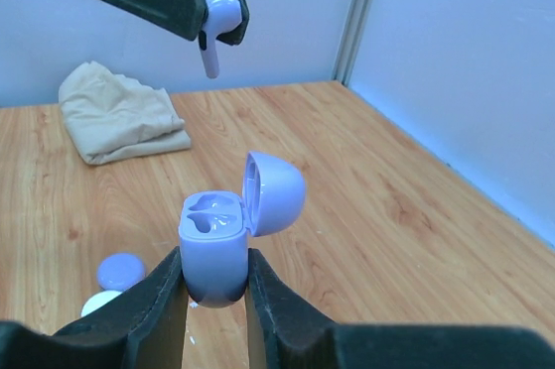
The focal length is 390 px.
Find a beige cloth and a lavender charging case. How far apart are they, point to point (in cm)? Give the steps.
Beige cloth: at (119, 119), depth ≈ 62.0 cm
Lavender charging case: at (218, 219), depth ≈ 11.8 cm
Difference in the image plane ≈ 23.1 cm
Depth difference = 62.0 − 11.8 = 50.2 cm
Total distance = √(difference in the image plane² + depth difference²) = √(23.1² + 50.2²) = 55.3 cm
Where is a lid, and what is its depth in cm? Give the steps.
Location: (273, 189)
Opposite edges: (274, 157), (274, 232)
Apparent size = 232 − 157 = 75 px
True size ≈ 2.2 cm
Distance from the camera = focal length × true size / apparent size = 390 × 2.2 / 75 = 11.4 cm
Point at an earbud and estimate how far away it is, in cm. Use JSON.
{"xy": [224, 8], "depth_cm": 13.7}
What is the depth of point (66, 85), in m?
0.65
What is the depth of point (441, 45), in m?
0.66
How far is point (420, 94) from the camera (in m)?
0.71
